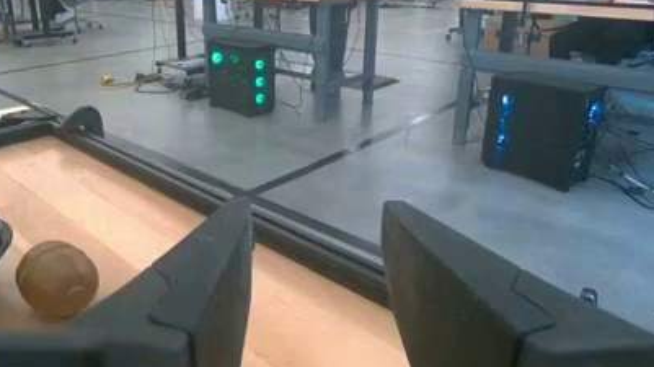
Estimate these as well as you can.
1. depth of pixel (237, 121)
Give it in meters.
around 3.37 metres
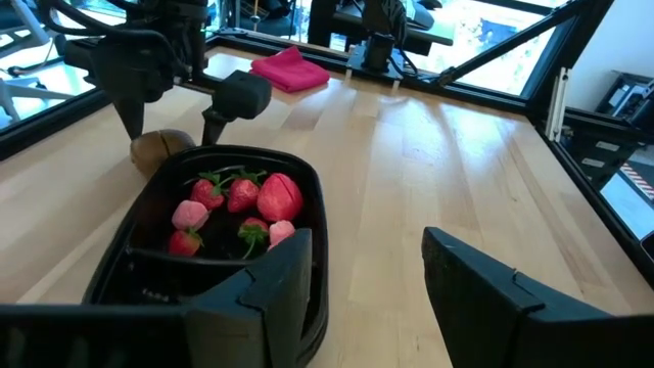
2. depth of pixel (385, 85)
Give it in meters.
around 0.73 metres
